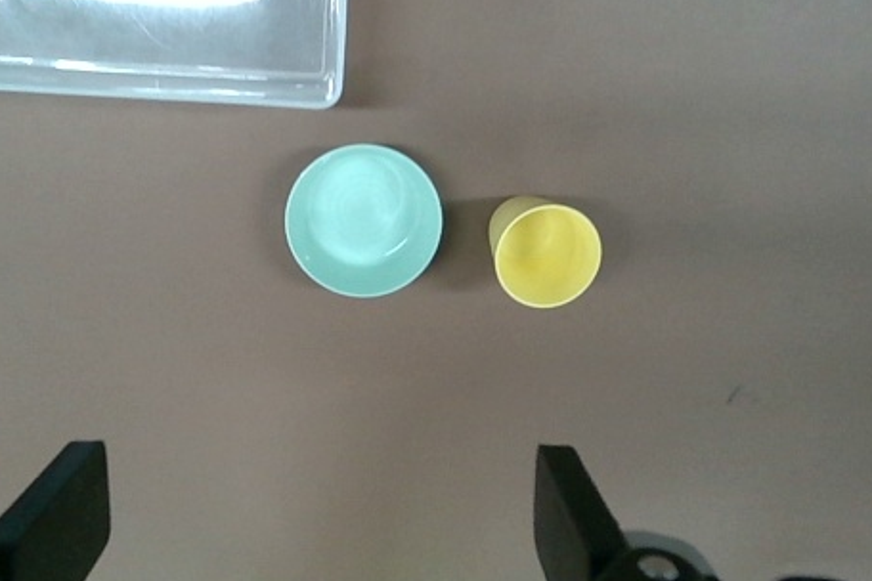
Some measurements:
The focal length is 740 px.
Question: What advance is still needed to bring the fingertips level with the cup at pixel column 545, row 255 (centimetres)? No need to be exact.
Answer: The remaining forward travel before the fingers are even with the cup at pixel column 545, row 255 is 40 centimeters.

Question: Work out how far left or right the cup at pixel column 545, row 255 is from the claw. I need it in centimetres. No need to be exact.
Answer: The side offset from the fingertips to the cup at pixel column 545, row 255 works out to 14 centimeters to the right.

